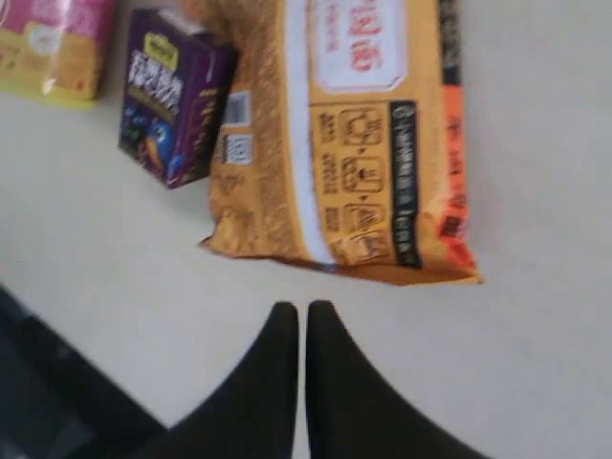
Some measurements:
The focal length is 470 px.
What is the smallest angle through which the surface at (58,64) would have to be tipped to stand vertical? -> Around 37 deg
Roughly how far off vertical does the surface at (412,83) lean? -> Around 64 deg
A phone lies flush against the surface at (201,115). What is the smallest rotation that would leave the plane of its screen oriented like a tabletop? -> Around 73 deg
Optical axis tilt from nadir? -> Around 29 deg
